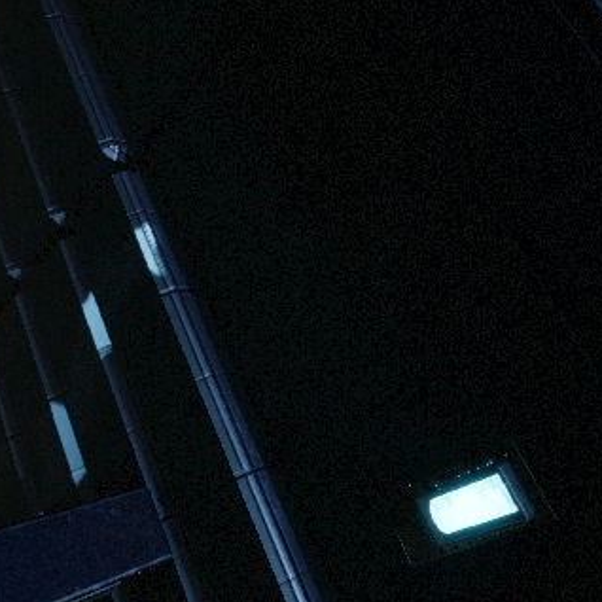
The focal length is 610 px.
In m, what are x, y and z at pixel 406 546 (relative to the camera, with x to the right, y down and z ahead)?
(0.62, 1.48, 3.64)

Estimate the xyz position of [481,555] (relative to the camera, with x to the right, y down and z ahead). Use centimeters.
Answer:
(98, 142, 338)

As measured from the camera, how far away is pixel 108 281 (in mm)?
4999

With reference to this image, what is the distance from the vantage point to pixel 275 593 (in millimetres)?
3937

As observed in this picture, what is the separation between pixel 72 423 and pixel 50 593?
205 centimetres

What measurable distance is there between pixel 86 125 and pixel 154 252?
1.40 metres

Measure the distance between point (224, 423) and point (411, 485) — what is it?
1400 mm

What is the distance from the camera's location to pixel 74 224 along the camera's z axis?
5.29 meters

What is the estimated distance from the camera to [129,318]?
4838 mm

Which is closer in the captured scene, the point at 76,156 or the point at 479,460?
the point at 479,460

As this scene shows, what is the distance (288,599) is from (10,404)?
384cm

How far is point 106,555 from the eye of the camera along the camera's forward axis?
409 cm

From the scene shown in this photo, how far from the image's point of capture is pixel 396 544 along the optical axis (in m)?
3.67

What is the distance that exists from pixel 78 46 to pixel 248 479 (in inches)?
164

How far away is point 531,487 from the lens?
323cm

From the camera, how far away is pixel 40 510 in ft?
18.9

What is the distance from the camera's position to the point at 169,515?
15.2ft

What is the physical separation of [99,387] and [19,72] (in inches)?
128

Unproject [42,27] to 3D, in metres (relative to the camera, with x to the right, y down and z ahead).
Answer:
(-2.43, -2.53, 5.59)
